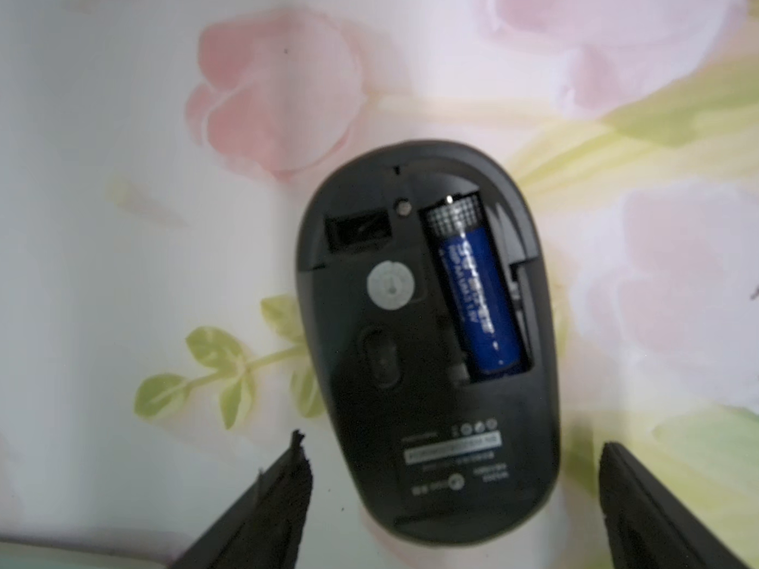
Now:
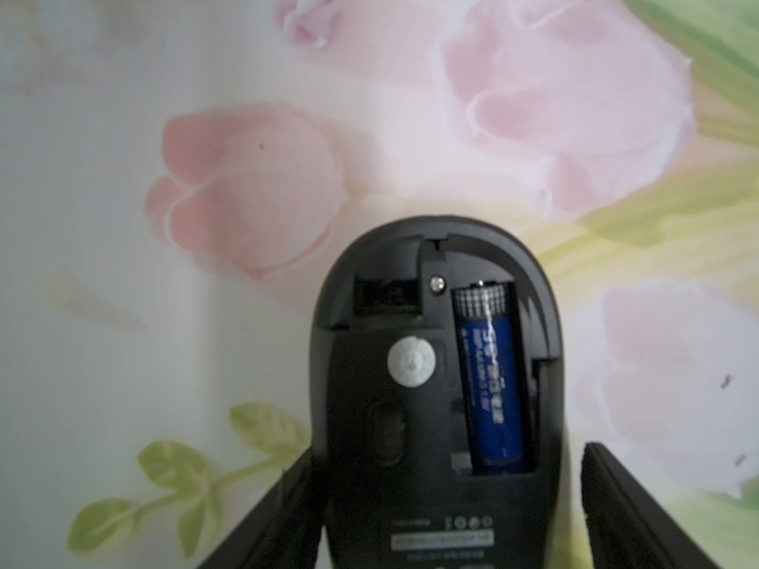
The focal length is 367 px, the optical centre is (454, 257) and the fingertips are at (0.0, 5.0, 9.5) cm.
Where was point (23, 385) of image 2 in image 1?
[95, 274]
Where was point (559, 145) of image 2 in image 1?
[585, 37]
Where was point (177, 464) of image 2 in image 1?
[218, 347]
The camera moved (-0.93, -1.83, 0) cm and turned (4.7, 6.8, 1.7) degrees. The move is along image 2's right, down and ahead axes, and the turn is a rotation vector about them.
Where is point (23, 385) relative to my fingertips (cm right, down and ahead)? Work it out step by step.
Same point in image 1: (95, 274)
Lens distortion: small, but non-square pixels can throw off triangulation
Estimated depth: about 11.9 cm
Right of the camera: about -14.0 cm
Down from the camera: about 3.9 cm
From the fingertips = (right, down, depth) - fingertips = (-14.0, 3.9, 11.9) - (0.0, 5.0, 9.5) = (-14.0, -1.1, 2.4) cm
Between the fingers? no
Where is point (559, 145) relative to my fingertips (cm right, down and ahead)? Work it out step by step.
Same point in image 1: (585, 37)
Lens distortion: small
With the camera's turn undone = (585, 37) rotated by (-4.7, -6.8, -1.7) degrees = (528, 79)
Disparity in y = 79 - 145 = -66 px
Pixels from centre = 79 - 257 = -178 px
Depth = (focal length * move down - pixels from centre * move ahead) / disparity = (367 * (-1.83) - (-178) * 0) / (-66) = (-671.61 - 0) / (-66) = -671.61 / (-66) = 10.2 cm
Right of the camera: about 2.9 cm
Down from the camera: about -2.9 cm
From the fingertips = (right, down, depth) - fingertips = (2.9, -2.9, 10.2) - (0.0, 5.0, 9.5) = (2.9, -7.9, 0.7) cm
Between the fingers? no
